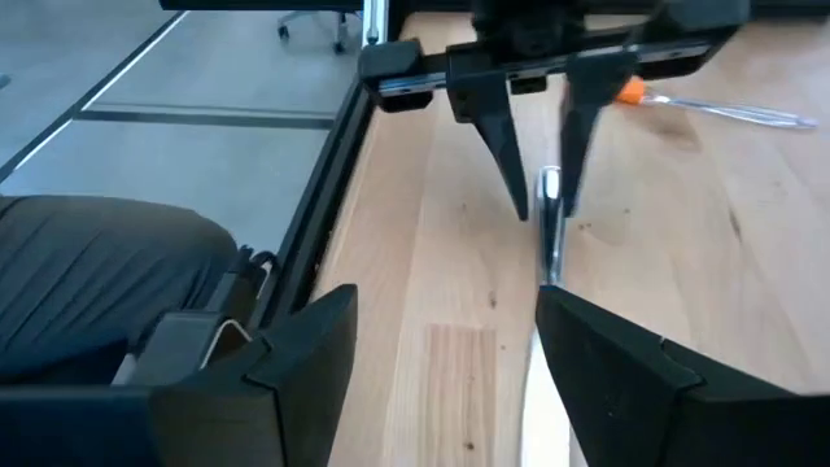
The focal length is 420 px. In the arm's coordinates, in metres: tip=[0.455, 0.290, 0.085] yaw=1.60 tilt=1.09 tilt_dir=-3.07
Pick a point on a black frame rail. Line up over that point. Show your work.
Black frame rail: pixel (340, 143)
Going straight down, the gripper lands at: (455, 420)
Error right in the picture ≈ -0.071 m
Error up in the picture ≈ 0.193 m
Picture right, in the arm's axes = (cos(yaw), sin(yaw)) = (cos(1.60), sin(1.60)) = (-0.029, 1.000)
Picture up, in the arm's axes = (-sin(yaw), cos(yaw)) = (-1.000, -0.029)
Move = error right × picture right + error up × picture up = -0.071 × (-0.029, 1.000) + 0.193 × (-1.000, -0.029) = (-0.191, -0.077) m
New position = tip + move = (0.455, 0.290) + (-0.191, -0.077) = (0.264, 0.213) m
Distance to move = √((-0.191)² + (-0.077)²) = 0.206 m
Lined up before the move (within 0.02 m)? 0.206 ≥ 0.02, so no
